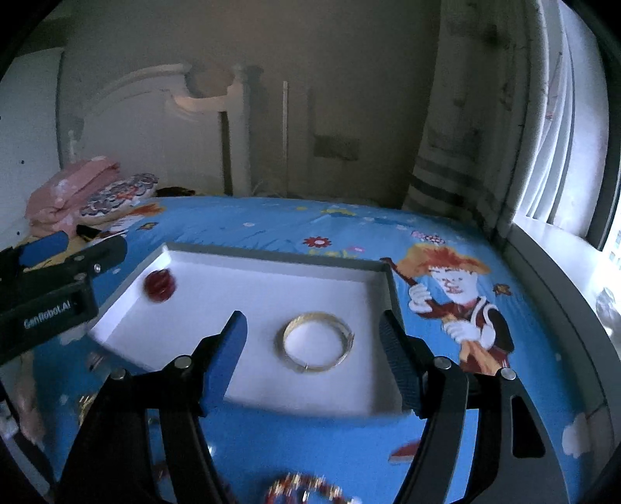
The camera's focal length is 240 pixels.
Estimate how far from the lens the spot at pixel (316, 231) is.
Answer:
38.6 centimetres
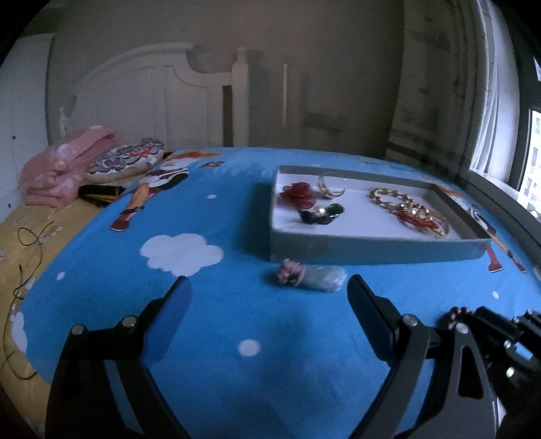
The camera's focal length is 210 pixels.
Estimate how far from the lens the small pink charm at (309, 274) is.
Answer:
15.2 centimetres
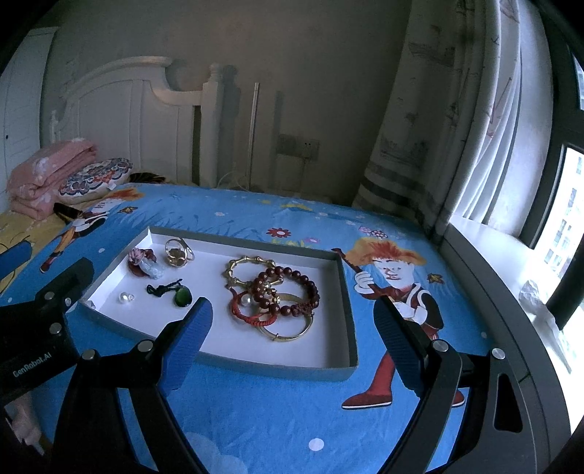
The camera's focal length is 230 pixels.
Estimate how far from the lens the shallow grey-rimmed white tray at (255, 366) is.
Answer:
16.3 centimetres
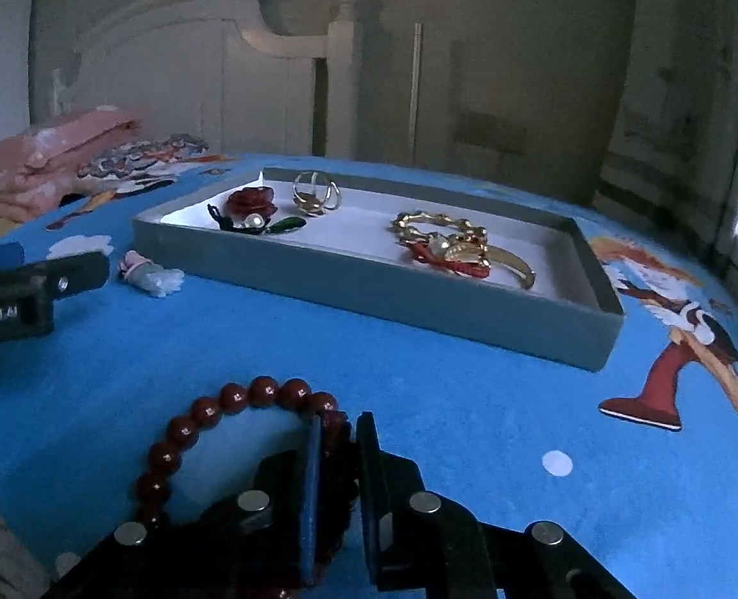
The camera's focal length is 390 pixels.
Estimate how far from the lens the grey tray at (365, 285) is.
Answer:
19.2 centimetres
